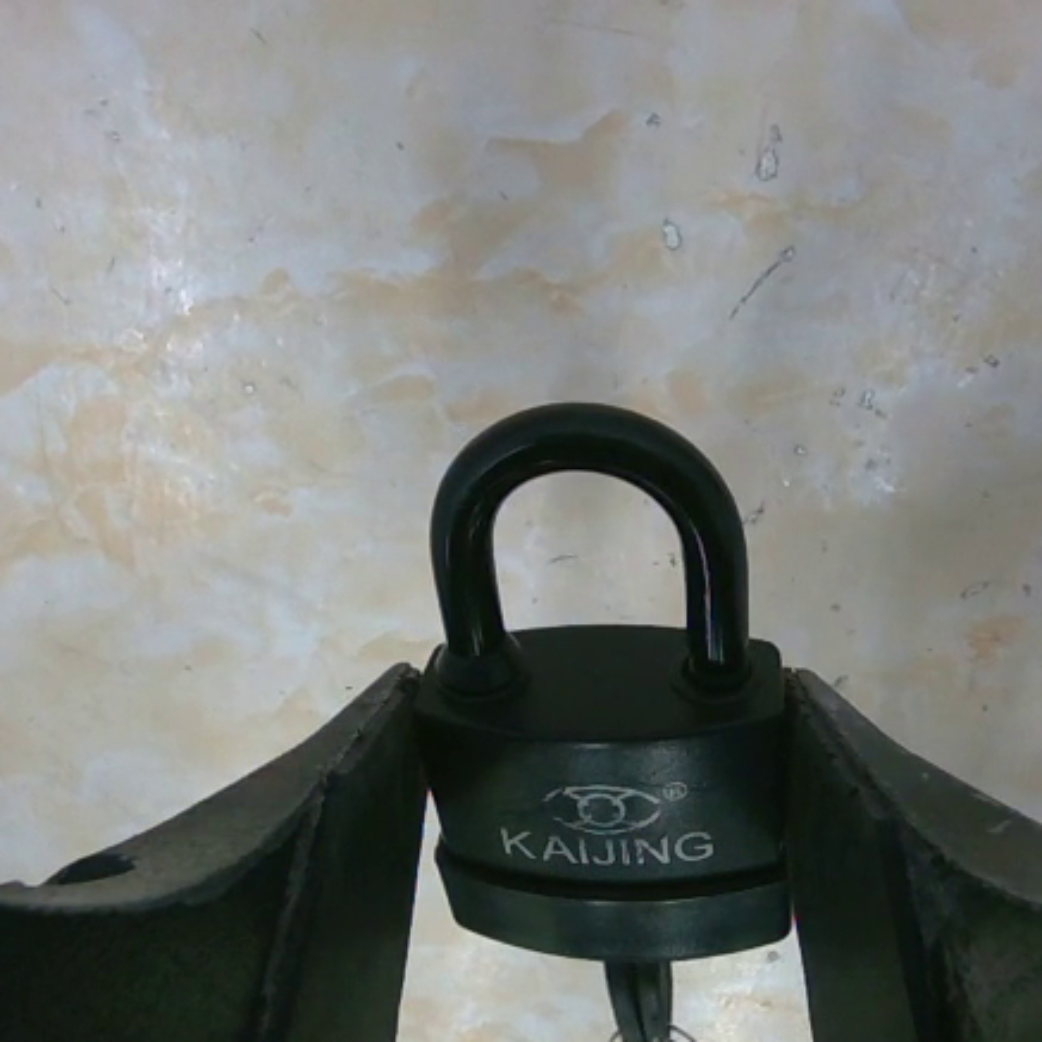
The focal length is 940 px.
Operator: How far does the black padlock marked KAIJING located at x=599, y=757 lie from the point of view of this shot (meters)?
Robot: 0.122 m
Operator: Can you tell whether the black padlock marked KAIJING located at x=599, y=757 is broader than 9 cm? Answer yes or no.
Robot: no
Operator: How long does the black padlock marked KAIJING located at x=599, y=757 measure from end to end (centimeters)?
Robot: 7.7 cm
